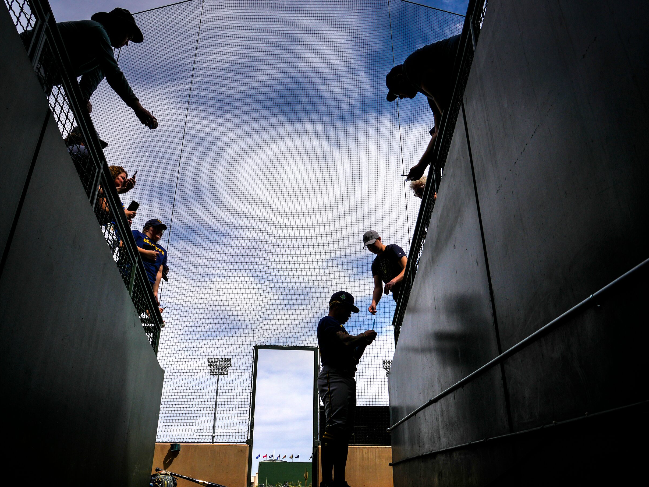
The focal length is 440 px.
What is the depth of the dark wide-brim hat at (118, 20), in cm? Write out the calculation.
Endpoints: (92, 14), (143, 41)
Real size ~ 35.9 cm
Size in pixels = sqrt((143 - 92)**2 + (41 - 14)**2) = 58 px
Depth = focal length * real size / size in pixels = 440 * 35.9 / 58 = 272.3 cm
